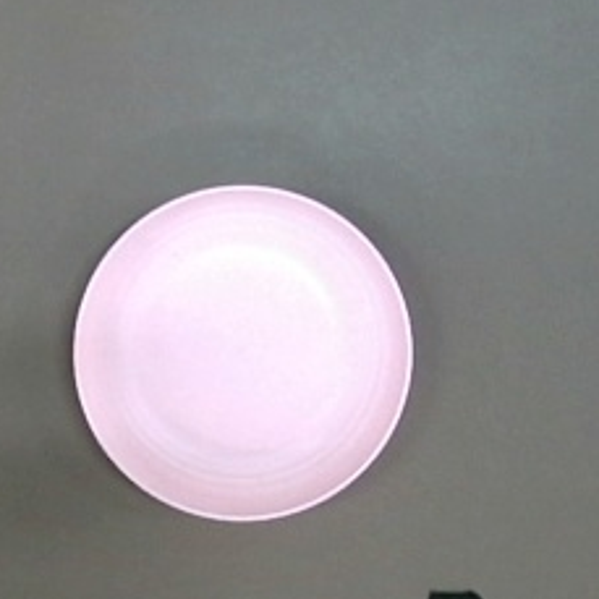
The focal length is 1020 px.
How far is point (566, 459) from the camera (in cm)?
61.4
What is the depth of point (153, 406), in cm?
60.1
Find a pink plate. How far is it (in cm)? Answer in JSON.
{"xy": [244, 357], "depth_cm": 60.2}
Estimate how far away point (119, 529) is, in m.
0.616
